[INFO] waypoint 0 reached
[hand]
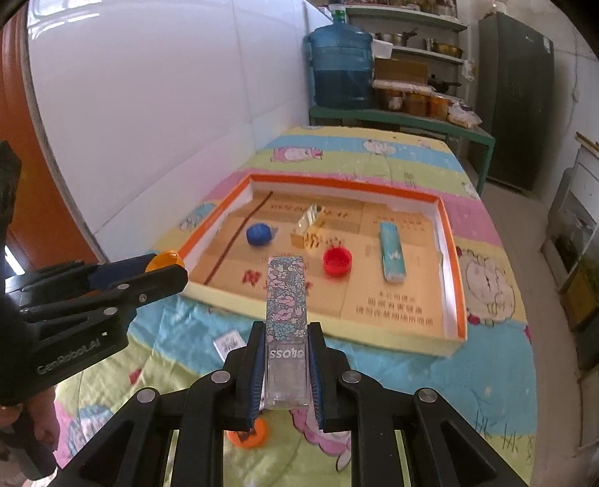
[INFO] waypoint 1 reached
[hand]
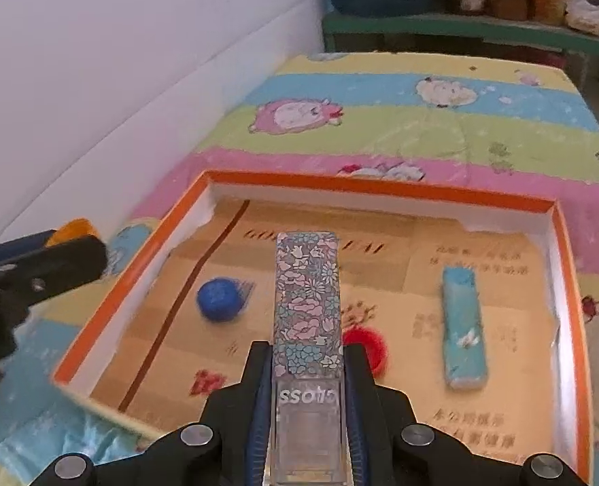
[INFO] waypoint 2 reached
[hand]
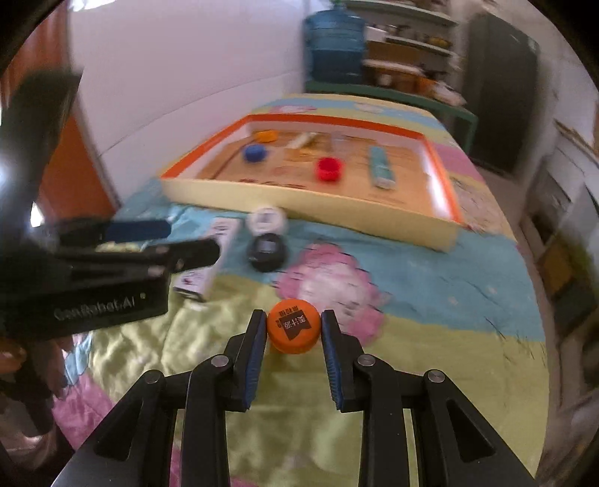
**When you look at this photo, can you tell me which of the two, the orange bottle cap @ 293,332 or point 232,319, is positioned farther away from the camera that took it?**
Point 232,319

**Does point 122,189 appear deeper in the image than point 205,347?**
Yep

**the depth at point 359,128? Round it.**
About 31 cm

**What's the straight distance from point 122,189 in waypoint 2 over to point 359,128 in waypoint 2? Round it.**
About 37 cm

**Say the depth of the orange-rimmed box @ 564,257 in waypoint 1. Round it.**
About 24 cm

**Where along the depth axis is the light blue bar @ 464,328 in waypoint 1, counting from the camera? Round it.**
About 23 cm

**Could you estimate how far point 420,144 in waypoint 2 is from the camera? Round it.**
About 29 cm

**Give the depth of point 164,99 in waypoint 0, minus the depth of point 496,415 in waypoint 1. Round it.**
9 cm

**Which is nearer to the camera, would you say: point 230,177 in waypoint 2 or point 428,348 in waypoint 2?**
Point 428,348 in waypoint 2

